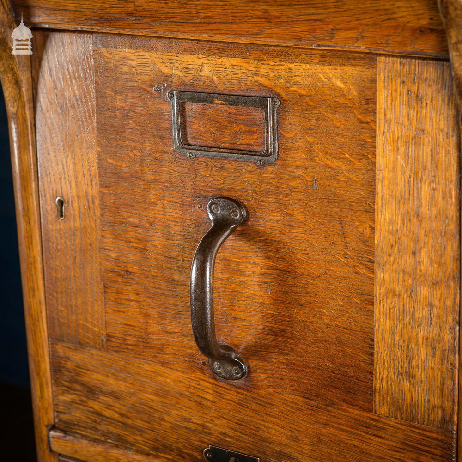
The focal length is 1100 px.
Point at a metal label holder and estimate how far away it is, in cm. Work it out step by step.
Pixel: (228, 101)
Opposite edges: (172, 115), (277, 135)
Span in the image = sqrt((277 - 172)**2 + (135 - 115)**2) = 107 px
True span ~ 8.5 cm
Depth = focal length * true span / span in the image = 1100 * 8.5 / 107 = 87.4 cm
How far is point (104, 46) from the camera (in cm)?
91.1
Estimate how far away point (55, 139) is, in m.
0.97
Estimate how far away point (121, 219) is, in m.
0.95
